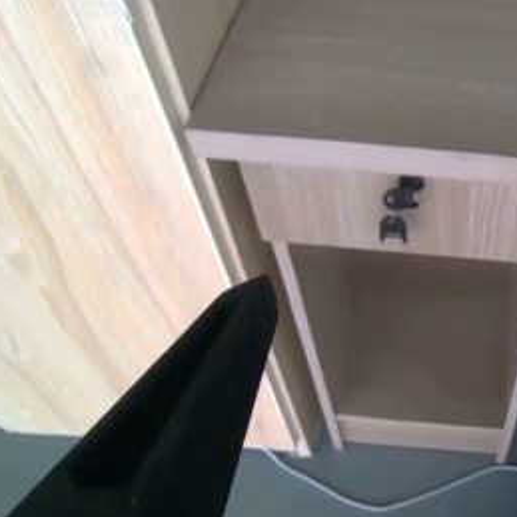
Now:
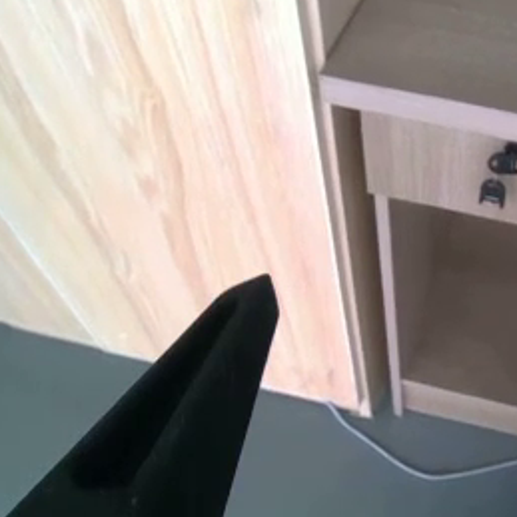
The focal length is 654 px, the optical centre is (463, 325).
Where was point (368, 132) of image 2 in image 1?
[251, 182]
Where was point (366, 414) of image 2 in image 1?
[305, 453]
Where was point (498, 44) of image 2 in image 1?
[377, 72]
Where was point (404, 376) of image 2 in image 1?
[337, 411]
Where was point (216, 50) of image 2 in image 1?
[63, 115]
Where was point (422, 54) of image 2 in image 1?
[296, 92]
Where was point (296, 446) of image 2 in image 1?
[235, 498]
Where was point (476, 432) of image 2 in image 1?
[421, 454]
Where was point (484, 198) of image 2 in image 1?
[385, 235]
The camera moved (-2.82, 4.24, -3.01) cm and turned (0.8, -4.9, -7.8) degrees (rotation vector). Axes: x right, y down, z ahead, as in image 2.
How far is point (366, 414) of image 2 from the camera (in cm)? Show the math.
Same point in image 1: (305, 453)
Lens distortion: small
Corrected for the turn = (305, 453) rotated by (-0.8, 4.9, 7.8) degrees = (346, 442)
Disparity in y = 442 - 414 = 28 px
Pixels from centre = 442 - 325 = 117 px
Depth = (focal length · move down - pixels from centre · move ahead) / disparity = (654 · 4.24 - 117 · (-3.01)) / 28 = (2772.96 - (-352.17)) / 28 = 3125.13 / 28 = 111.6 cm
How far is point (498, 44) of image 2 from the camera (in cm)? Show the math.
Same point in image 1: (377, 72)
Lens distortion: small
Corrected for the turn = (377, 72) rotated by (-0.8, 4.9, 7.8) degrees = (468, 78)
Disparity in y = 78 - 44 = 34 px
Pixels from centre = 78 - 325 = -247 px
Depth = (focal length · move down - pixels from centre · move ahead) / disparity = (654 · 4.24 - (-247) · (-3.01)) / 34 = (2772.96 - 743.47) / 34 = 2029.49 / 34 = 59.7 cm
